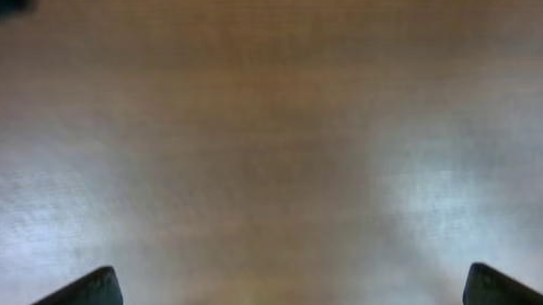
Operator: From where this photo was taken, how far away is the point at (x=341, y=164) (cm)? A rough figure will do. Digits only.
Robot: 25
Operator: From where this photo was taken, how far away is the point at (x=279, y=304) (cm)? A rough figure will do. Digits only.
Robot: 31
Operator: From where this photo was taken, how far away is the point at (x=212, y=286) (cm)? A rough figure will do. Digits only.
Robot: 30
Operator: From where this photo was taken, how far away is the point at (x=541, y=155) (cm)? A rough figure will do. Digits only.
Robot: 26
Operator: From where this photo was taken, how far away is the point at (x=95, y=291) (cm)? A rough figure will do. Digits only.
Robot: 9
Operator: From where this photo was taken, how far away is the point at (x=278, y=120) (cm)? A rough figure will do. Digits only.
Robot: 23
